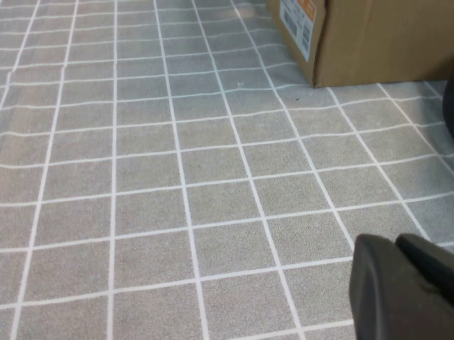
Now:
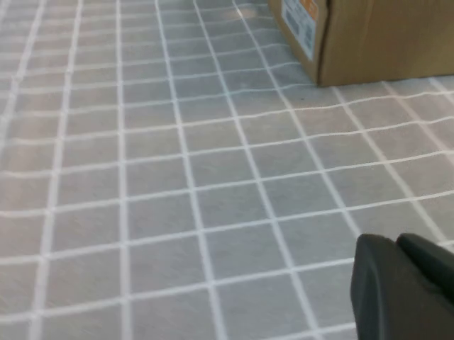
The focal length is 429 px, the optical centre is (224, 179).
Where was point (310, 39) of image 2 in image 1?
[307, 39]
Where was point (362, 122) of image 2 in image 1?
[356, 123]
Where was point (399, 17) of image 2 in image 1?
[395, 20]
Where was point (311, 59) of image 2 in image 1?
[307, 59]
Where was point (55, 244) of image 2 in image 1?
[43, 236]
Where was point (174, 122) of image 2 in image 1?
[169, 119]
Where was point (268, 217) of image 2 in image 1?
[258, 215]
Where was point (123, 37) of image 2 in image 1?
[120, 34]
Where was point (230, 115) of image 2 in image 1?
[225, 113]
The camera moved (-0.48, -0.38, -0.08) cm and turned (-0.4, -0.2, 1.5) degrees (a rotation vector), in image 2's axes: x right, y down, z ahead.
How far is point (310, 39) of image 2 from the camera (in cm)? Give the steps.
Match in image 1: (307, 39)
Lens distortion: small
Corrected for the turn = (307, 39) rotated by (0.4, 0.2, -1.5) degrees = (305, 33)
Shift in y = 33 - 39 = -6 px, too small to triangulate
Depth ≈ 39.3 cm
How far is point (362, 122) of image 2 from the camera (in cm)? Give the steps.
Match in image 1: (356, 123)
Lens distortion: small
Corrected for the turn = (356, 123) rotated by (0.4, 0.2, -1.5) degrees = (356, 116)
Shift in x = 356 - 362 = -6 px, too small to triangulate
Depth ≈ 35.7 cm
